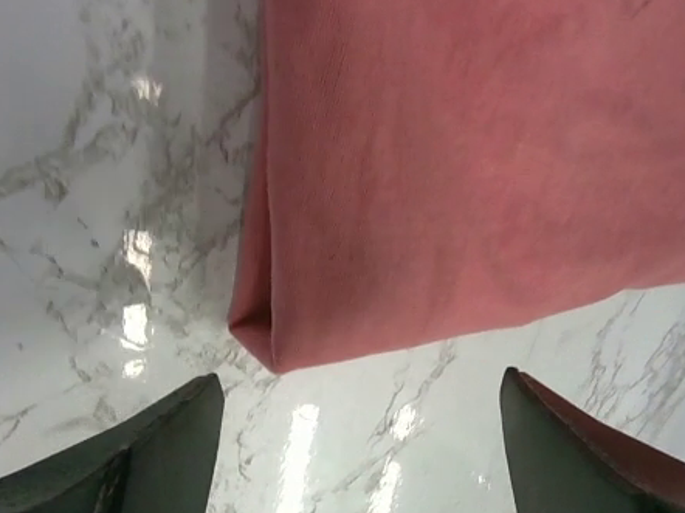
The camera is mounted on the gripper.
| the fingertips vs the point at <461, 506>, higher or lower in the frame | higher |
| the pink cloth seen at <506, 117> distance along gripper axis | 7.6 cm |
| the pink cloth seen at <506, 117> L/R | right |
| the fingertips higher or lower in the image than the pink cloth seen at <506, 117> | lower |
